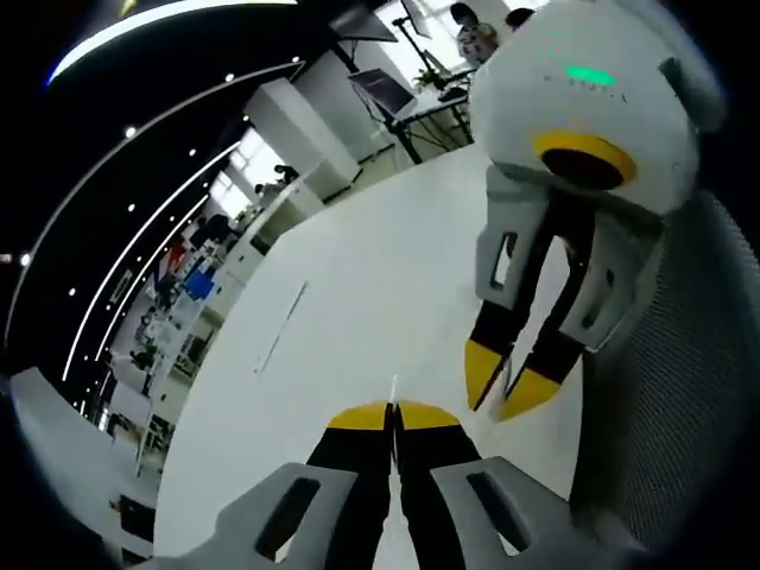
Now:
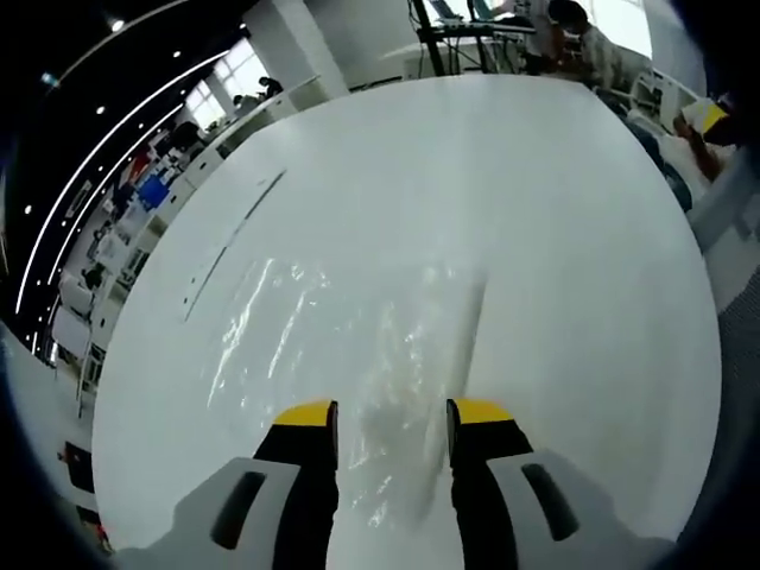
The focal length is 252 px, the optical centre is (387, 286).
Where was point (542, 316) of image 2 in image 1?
[418, 358]
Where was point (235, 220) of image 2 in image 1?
[281, 319]
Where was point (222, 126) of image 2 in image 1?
[250, 215]
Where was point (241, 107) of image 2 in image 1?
[264, 196]
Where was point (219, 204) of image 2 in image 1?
[266, 306]
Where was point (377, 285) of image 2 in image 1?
[352, 353]
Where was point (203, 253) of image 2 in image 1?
[262, 342]
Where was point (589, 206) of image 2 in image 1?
[467, 280]
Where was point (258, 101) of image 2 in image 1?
[278, 189]
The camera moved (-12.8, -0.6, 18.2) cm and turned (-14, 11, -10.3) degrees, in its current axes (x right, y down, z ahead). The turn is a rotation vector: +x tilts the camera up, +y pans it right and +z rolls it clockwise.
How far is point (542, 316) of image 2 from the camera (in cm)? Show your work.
Match in image 1: (418, 358)
Lens distortion: too large to triangulate
Depth ≈ 13.7 cm
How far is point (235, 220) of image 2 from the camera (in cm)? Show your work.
Match in image 1: (281, 319)
Lens distortion: too large to triangulate
Depth ≈ 35.5 cm
